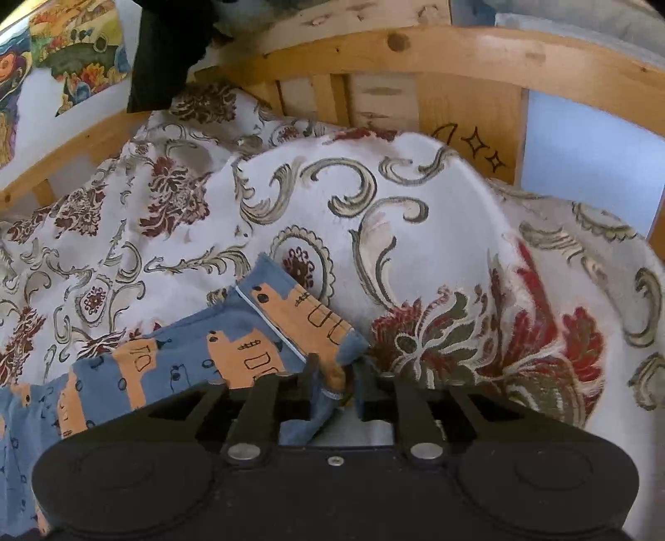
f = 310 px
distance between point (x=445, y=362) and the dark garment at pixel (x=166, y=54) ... 23.6 in
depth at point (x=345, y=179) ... 8.5 in
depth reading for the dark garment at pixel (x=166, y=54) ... 14.2 in
